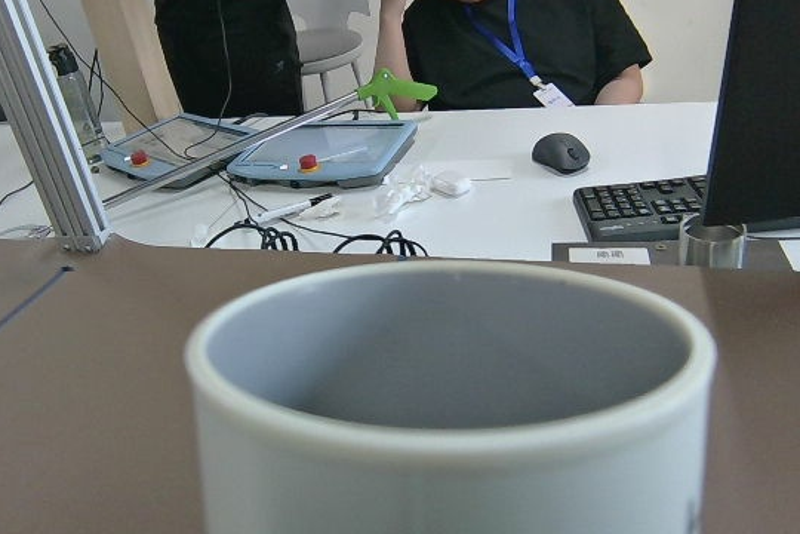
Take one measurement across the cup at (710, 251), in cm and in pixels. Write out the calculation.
True size ≈ 3.7 cm
Endpoints: (709, 265), (713, 226)
Size in the image = √((713 - 709)² + (265 - 226)²) = 39 px
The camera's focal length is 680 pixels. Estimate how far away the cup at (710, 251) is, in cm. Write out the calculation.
Distance from the camera = focal length · true size / size in the image = 680 · 3.7 / 39 = 64.5 cm
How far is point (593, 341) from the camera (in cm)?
10.9
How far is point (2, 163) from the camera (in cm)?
150.8
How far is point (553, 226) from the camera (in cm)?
93.0
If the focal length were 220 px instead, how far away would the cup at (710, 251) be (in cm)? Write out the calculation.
Distance from the camera = focal length · true size / size in the image = 220 · 3.7 / 39 = 20.9 cm
